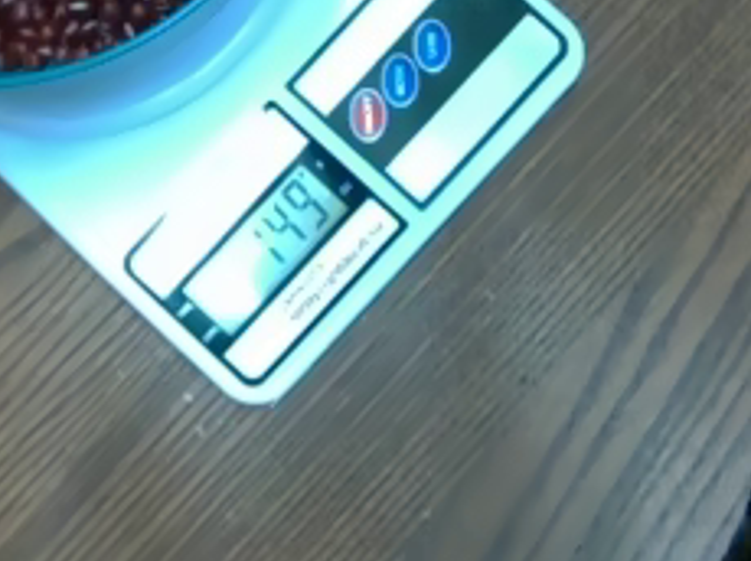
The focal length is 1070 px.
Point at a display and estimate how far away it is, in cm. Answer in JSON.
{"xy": [298, 216], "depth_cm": 32.1}
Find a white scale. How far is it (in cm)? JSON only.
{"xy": [246, 167], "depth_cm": 32.1}
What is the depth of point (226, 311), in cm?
31.9
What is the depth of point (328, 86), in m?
0.32
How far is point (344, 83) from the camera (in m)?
0.32
